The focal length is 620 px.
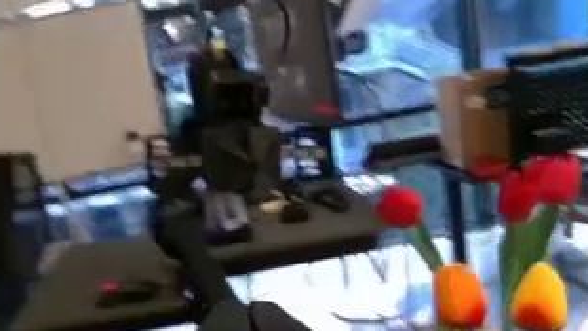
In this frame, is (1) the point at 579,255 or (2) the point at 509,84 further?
(1) the point at 579,255

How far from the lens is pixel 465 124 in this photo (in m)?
2.598

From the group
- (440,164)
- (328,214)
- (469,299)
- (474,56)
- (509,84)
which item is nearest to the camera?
(469,299)

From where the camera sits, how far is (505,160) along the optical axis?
2.566 meters

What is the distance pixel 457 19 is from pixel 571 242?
142.7cm

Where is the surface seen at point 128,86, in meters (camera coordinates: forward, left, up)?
(3.319, 0.903, 0.428)

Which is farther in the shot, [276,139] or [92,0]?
[92,0]

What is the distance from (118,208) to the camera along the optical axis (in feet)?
11.085

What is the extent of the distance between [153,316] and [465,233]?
6.773ft

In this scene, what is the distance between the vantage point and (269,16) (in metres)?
1.435

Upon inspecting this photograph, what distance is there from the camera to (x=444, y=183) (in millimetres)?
2923

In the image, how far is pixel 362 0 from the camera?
3.404 metres

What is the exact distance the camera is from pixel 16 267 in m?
2.328

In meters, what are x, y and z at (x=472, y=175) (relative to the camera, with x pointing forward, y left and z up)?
(2.581, -0.689, -0.049)

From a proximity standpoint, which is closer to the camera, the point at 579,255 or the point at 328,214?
the point at 328,214

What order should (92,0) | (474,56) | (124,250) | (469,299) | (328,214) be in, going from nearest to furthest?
(469,299)
(328,214)
(124,250)
(92,0)
(474,56)

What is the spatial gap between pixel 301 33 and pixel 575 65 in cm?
151.5

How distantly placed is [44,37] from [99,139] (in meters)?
0.612

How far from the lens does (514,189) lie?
620 millimetres

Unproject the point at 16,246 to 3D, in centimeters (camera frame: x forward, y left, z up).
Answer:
(233.8, 111.5, -32.1)

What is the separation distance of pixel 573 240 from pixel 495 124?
1.456 meters

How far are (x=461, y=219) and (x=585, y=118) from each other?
0.675m

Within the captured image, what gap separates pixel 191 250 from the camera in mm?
911
